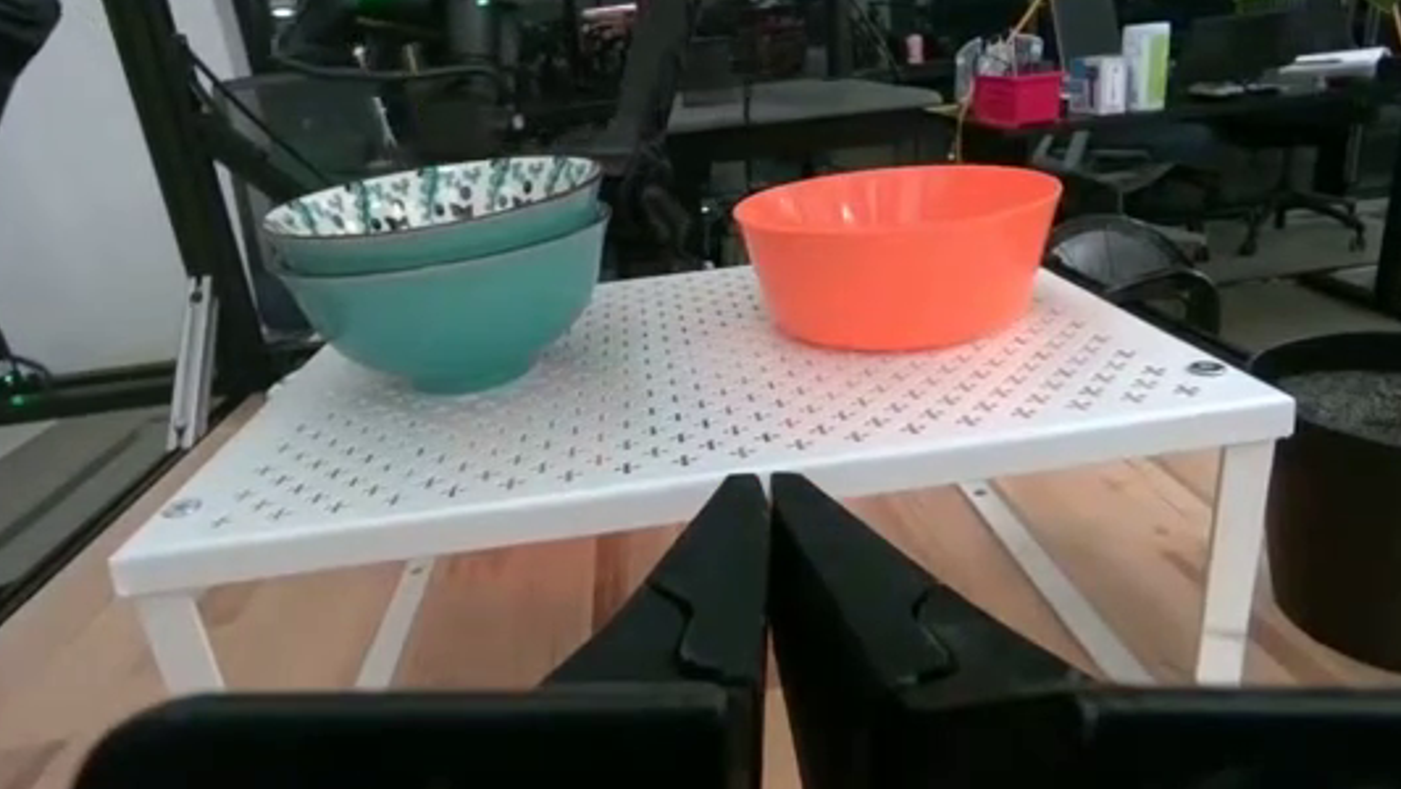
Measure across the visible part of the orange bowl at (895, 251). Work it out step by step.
Physical span ≈ 10.0 cm
Opposite edges: (753, 257), (1039, 257)
Span in the image = 1039 − 753 = 286 px
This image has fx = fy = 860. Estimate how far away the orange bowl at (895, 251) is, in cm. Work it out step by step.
Depth = focal length × physical span / span in the image = 860 × 10.0 / 286 = 30.1 cm
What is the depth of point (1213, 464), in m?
0.475
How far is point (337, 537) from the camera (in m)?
0.226
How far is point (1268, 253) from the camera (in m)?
3.561
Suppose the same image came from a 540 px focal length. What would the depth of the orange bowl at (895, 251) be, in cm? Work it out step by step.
Depth = focal length × physical span / span in the image = 540 × 10.0 / 286 = 18.9 cm
